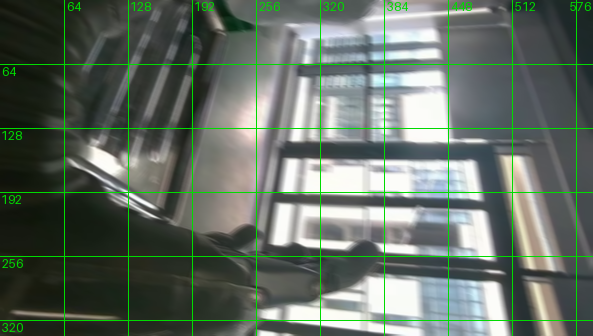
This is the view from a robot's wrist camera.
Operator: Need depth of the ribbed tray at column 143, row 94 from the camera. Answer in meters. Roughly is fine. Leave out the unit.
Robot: 0.3
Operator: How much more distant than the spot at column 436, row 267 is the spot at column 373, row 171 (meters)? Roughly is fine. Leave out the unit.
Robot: 0.5
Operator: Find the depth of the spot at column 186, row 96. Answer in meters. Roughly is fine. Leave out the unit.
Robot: 0.4
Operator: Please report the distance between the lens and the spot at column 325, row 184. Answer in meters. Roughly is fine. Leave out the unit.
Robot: 3.2
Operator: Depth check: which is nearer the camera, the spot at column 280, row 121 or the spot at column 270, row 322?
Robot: spot at column 270, row 322
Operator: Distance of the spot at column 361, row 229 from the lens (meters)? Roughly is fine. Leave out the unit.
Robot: 2.9
